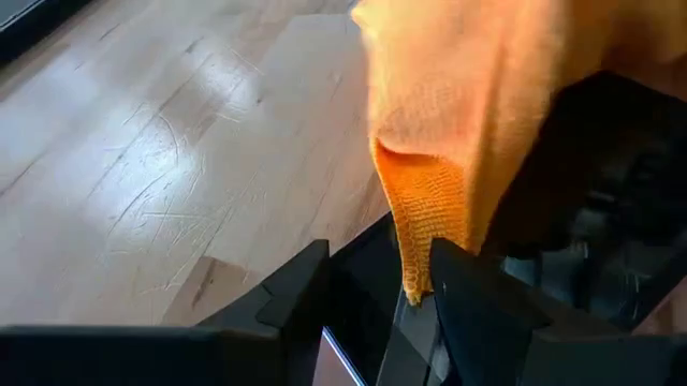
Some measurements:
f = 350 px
the spot at pixel [345, 16] distance from viewpoint: 0.20 meters
the spot at pixel [111, 136] z distance from camera: 0.19 meters
the spot at pixel [365, 180]-to-spot at pixel [46, 181] depth gap: 0.05 meters
est. distance the spot at pixel [46, 181] to the spot at pixel [64, 35]: 0.18 meters
the spot at pixel [64, 35] distance from lens: 0.29 meters
farther from lens, the spot at pixel [78, 210] or the spot at pixel [374, 205]: The spot at pixel [78, 210]
